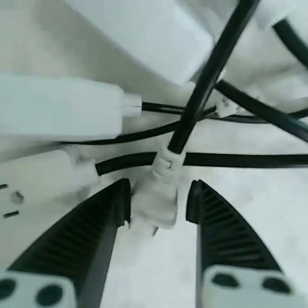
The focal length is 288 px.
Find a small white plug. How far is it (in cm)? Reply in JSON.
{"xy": [152, 203], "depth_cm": 11.7}
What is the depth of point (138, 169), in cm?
13.1
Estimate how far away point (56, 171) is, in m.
0.112
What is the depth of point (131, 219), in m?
0.127
